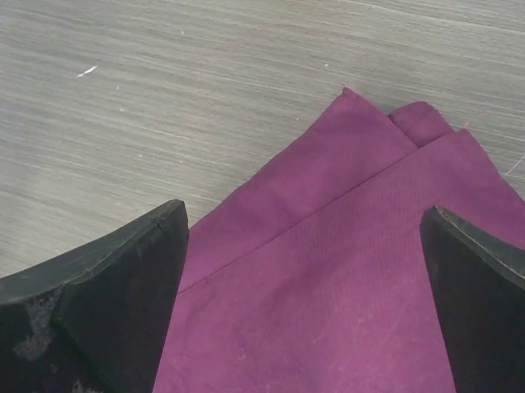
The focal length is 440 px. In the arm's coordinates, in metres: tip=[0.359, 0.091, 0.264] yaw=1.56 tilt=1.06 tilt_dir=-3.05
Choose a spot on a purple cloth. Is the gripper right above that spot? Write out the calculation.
Purple cloth: pixel (306, 322)
Spot straight below the gripper: (345, 227)
Gap right in the image ≈ -0.030 m
Gap up in the image ≈ -0.067 m
Image right, in the arm's axes = (cos(yaw), sin(yaw)) = (cos(1.56), sin(1.56)) = (0.011, 1.000)
Image up, in the arm's axes = (-sin(yaw), cos(yaw)) = (-1.000, 0.011)
Move = gap right · image right + gap up · image up = -0.030 · (0.011, 1.000) + (-0.067) · (-1.000, 0.011) = (0.067, -0.031) m
Goal = tip + move = (0.359, 0.091) + (0.067, -0.031) = (0.426, 0.060) m
Length of the move = √(0.067² + (-0.031)²) = 0.074 m
Lined up (within 0.02 m)? 0.074 ≥ 0.02, so no
